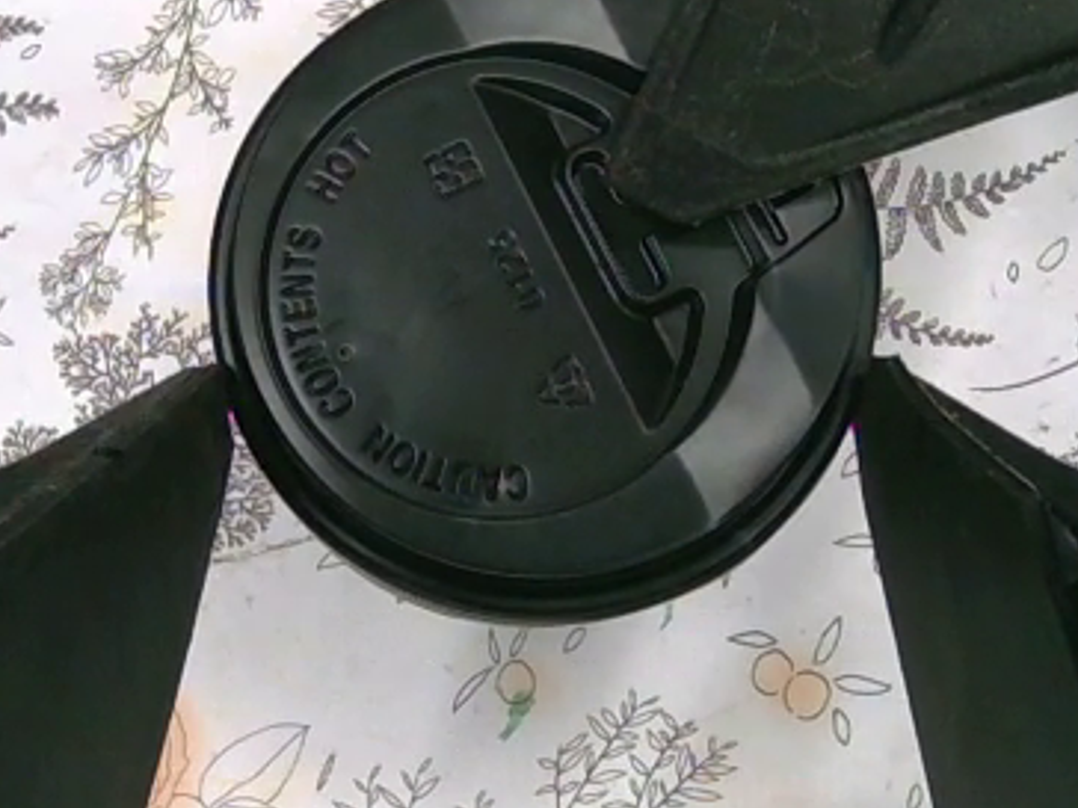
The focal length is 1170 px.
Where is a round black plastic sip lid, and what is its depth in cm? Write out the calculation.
Location: (537, 398)
Endpoints: (308, 57), (762, 541)
Span in the image = sqrt((762 - 308)**2 + (541 - 57)**2) = 664 px
True span ~ 8.4 cm
Distance from the camera = focal length * true span / span in the image = 1170 * 8.4 / 664 = 14.8 cm
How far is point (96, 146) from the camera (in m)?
0.26
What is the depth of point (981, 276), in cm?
24.5
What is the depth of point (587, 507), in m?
0.14
